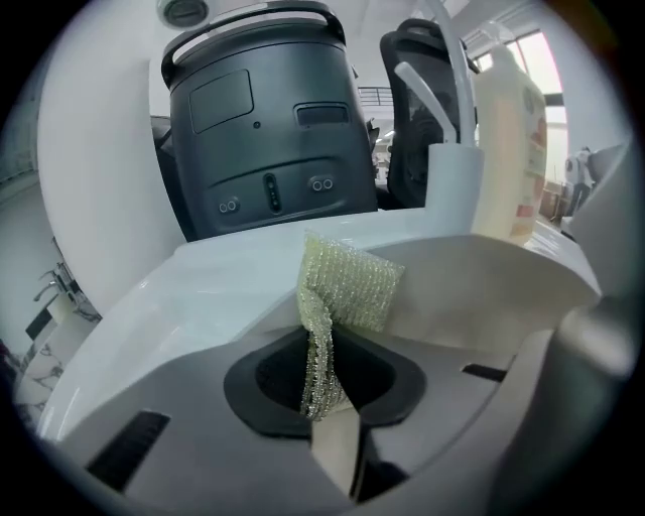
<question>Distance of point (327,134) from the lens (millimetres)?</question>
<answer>Looks like 282 mm.</answer>
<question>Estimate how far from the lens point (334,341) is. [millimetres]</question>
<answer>Estimated at 89 mm.</answer>
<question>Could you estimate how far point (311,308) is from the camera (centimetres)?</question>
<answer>Maybe 10.0 cm.</answer>
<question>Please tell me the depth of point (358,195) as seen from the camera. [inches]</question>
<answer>About 14.1 in from the camera.</answer>
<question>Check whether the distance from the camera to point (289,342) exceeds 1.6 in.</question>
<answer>yes</answer>
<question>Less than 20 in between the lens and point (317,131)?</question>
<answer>yes</answer>
